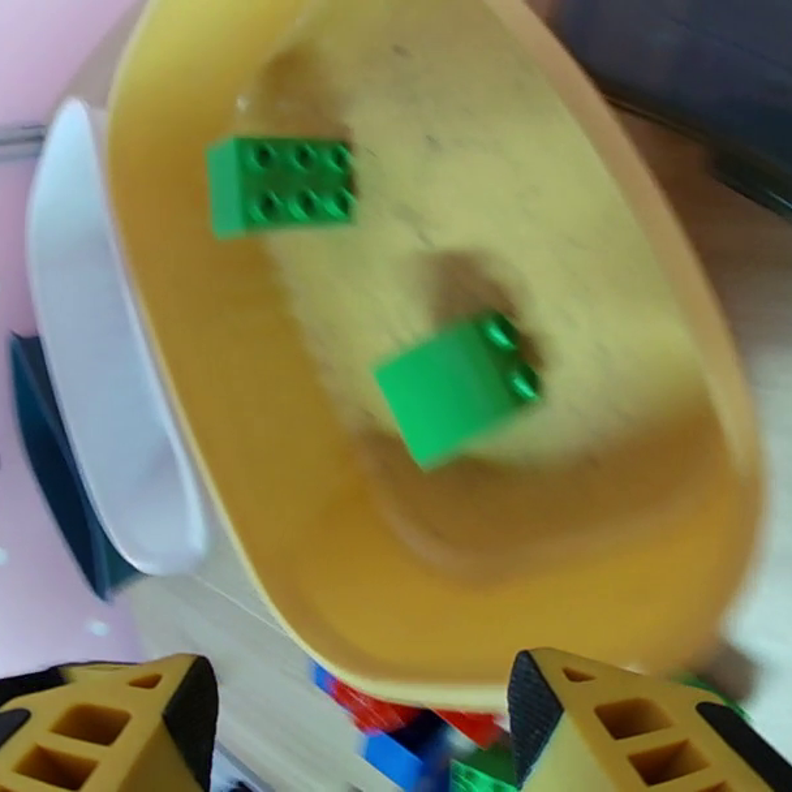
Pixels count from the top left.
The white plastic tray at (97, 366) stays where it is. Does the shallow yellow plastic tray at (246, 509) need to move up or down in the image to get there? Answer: Up.
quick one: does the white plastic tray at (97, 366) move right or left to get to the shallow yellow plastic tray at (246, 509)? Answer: Right.
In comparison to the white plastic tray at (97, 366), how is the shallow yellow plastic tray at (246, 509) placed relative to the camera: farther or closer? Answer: Closer.
